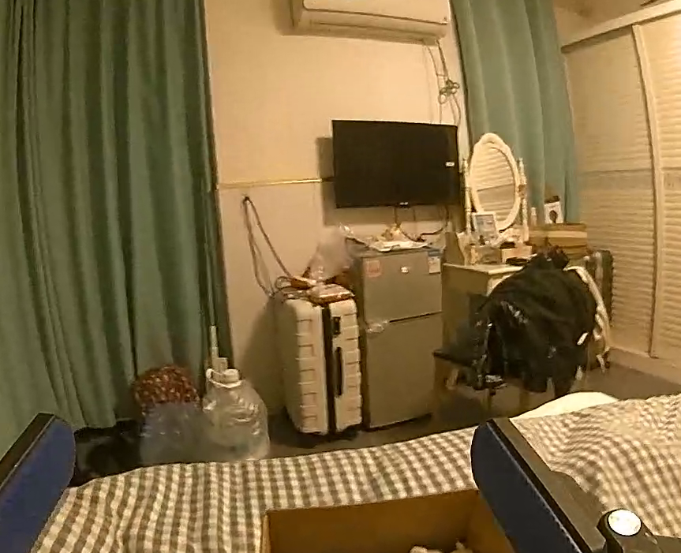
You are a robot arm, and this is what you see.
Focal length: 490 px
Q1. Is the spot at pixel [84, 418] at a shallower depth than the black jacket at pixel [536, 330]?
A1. no

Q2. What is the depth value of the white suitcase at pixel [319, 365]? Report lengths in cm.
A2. 198.9 cm

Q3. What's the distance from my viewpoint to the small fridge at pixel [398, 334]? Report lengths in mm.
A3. 2127 mm

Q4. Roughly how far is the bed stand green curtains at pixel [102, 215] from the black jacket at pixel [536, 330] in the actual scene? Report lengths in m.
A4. 1.894 m

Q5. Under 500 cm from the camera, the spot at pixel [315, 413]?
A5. yes

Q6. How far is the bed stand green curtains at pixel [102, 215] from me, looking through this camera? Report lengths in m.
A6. 2.067 m

